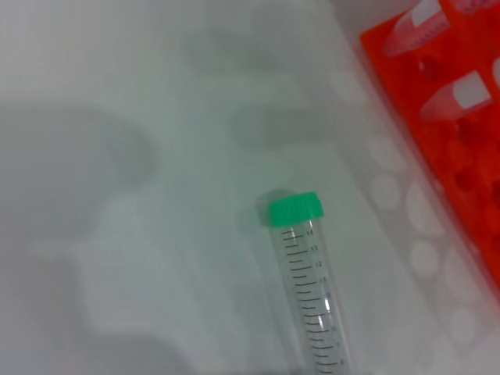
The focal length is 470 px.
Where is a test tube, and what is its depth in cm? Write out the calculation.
Location: (295, 215)
Opposite edges: (286, 291), (332, 282)
Span in pixels = √((332 - 286)² + (291 - 282)²) = 47 px
Actual span ≈ 1.9 cm
Distance = focal length × actual span / span in pixels = 470 × 1.9 / 47 = 19.0 cm
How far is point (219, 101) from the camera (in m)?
0.198
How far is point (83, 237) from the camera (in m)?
0.168
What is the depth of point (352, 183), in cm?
21.7
